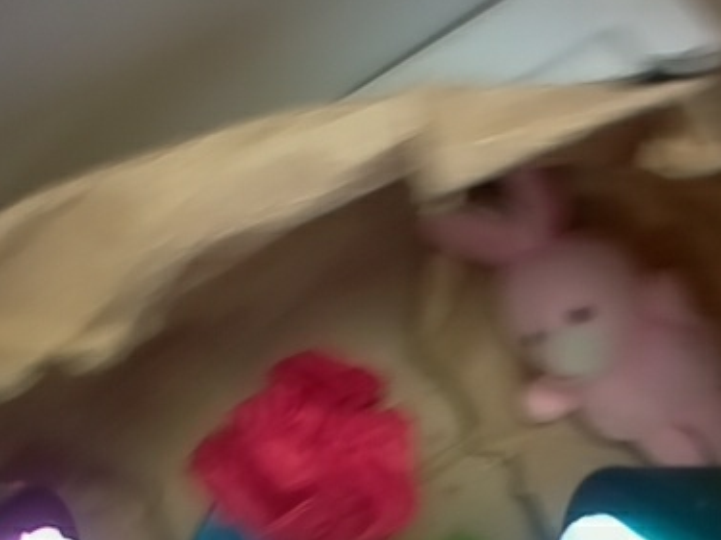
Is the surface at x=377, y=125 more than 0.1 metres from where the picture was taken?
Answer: No
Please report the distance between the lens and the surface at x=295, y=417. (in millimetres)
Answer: 152 millimetres from the camera.
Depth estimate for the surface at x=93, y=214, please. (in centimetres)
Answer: I'd say 8.5 centimetres.
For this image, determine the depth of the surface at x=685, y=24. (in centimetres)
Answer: Around 23.8 centimetres.
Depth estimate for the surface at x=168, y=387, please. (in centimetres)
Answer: I'd say 18.4 centimetres.
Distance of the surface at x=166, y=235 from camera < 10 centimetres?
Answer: Yes
